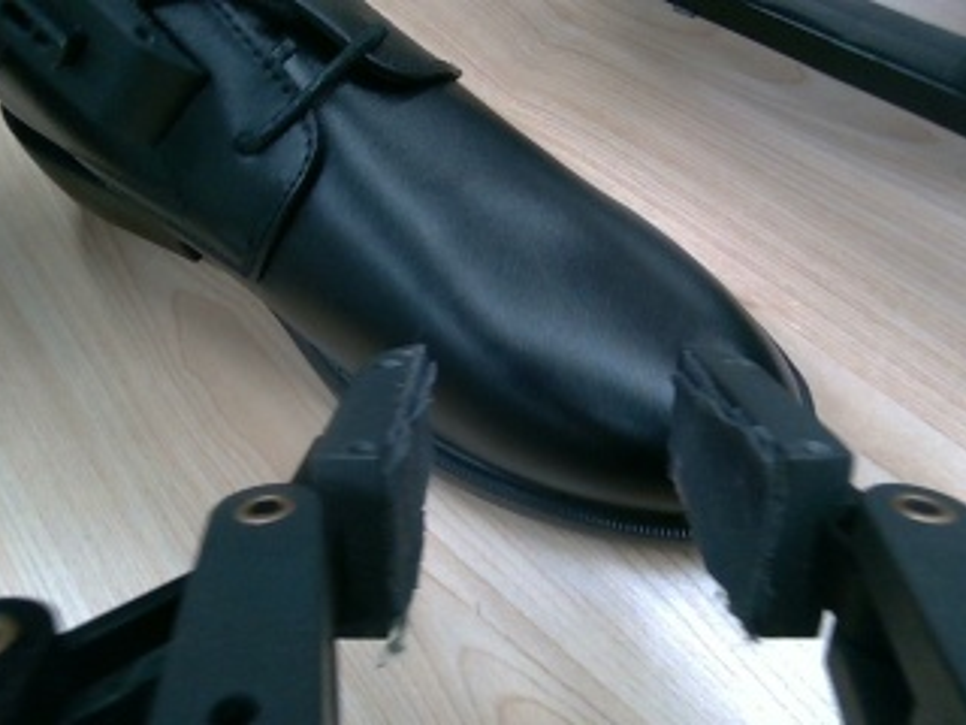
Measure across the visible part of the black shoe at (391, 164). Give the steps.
Actual size: about 8.1 cm
Edge pixels: (282, 315), (454, 78)
Size in the image = sqrt((454 - 282)^2 + (315 - 78)^2) = 293 px
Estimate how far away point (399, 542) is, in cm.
7.4
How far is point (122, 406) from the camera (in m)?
0.21
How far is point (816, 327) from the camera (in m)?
0.19
